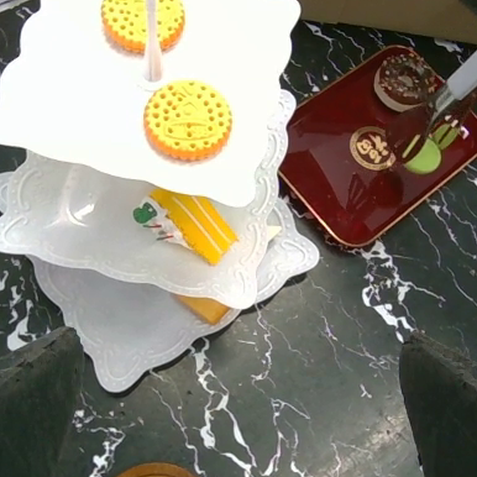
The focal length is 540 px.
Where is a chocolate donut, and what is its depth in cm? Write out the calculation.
Pixel: (404, 75)
Endpoints: (384, 102), (424, 61)
Size in the image = sqrt((424 - 384)^2 + (102 - 61)^2) = 57 px
True size ≈ 6.8 cm
Distance = focal length * true size / size in the image = 540 * 6.8 / 57 = 64.4 cm
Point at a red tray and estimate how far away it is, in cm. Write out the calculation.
Pixel: (360, 197)
Endpoints: (329, 86), (423, 200)
Size in the image = sqrt((423 - 329)^2 + (200 - 86)^2) = 148 px
True size ≈ 16.9 cm
Distance = focal length * true size / size in the image = 540 * 16.9 / 148 = 61.7 cm
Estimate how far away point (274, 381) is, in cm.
52.1
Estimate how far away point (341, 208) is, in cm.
57.8
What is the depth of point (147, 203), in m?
0.374
